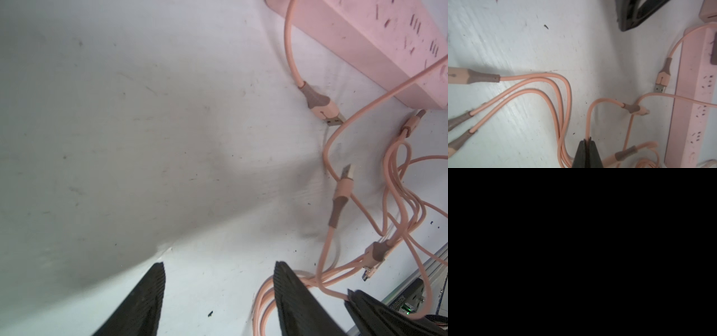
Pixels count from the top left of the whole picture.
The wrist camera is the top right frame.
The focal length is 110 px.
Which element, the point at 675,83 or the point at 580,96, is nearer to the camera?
the point at 580,96

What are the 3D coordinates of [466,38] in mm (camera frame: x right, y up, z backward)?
(-93, 34, -91)

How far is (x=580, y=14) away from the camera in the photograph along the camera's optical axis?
0.367ft

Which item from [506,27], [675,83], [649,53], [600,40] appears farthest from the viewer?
[675,83]

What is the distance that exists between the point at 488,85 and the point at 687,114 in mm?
249

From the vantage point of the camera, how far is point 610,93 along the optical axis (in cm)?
14.0

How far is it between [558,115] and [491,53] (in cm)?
8.3

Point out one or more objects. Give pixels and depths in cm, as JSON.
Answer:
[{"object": "USB plug", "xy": [660, 88], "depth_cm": 15.0}, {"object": "small plug", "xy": [633, 108], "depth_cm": 15.1}, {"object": "pink power strip", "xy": [692, 106], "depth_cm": 15.0}]

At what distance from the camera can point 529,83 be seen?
0.363ft

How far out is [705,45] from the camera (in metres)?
0.134

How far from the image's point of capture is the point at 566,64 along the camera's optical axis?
11.7cm

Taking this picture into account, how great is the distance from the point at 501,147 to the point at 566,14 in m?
0.141

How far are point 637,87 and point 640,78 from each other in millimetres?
12

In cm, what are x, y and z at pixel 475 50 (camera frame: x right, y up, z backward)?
(-8.9, 2.6, -9.4)

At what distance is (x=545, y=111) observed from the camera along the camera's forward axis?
0.120 m

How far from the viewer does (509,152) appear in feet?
0.386

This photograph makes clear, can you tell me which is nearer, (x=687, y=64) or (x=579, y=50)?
(x=579, y=50)

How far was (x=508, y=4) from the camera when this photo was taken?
0.094 meters
